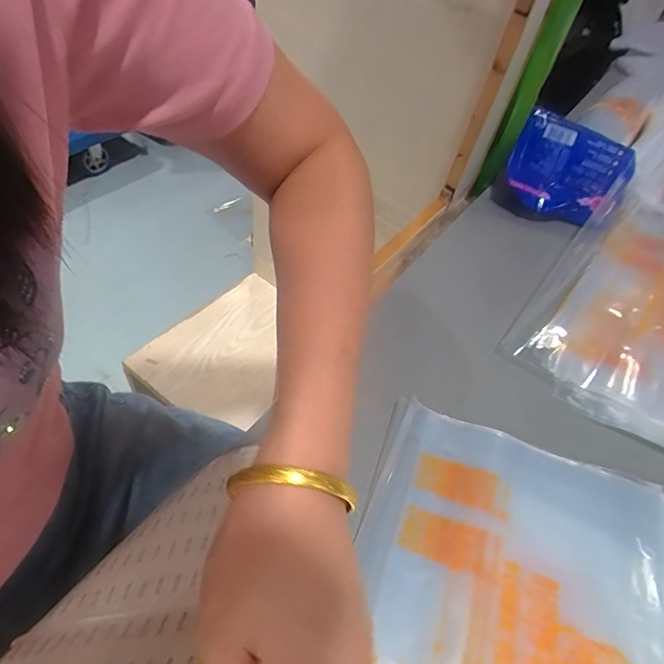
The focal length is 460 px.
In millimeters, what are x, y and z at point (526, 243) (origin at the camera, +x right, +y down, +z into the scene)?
(219, -99, 519)

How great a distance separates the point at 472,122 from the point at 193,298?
1.167 m

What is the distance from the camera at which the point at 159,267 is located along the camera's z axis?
1558 millimetres

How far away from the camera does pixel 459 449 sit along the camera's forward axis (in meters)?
0.329

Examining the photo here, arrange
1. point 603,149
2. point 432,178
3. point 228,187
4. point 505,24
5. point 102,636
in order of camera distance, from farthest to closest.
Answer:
point 228,187, point 432,178, point 603,149, point 505,24, point 102,636

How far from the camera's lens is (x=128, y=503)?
1.162 ft

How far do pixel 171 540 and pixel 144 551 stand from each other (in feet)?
0.055

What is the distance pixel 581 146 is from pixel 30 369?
553 millimetres

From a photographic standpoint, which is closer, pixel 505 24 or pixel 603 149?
pixel 505 24

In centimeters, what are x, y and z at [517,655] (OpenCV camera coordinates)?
(10.2, 17.7, 25.2)

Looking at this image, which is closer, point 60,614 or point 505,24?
point 60,614

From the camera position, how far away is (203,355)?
2.633 feet

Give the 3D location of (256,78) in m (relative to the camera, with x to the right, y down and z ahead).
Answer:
(-0.040, -0.133, 0.242)

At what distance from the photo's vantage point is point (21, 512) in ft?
0.937

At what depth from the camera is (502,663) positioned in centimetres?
24.9

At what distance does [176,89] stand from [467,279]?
1.484ft

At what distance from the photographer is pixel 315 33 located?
575mm

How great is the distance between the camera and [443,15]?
487 mm

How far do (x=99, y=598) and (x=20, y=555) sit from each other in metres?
0.081

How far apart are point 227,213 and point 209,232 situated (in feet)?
0.284

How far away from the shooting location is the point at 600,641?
0.260m

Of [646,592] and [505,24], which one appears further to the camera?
[505,24]

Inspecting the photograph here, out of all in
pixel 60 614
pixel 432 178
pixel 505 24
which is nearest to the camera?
pixel 60 614
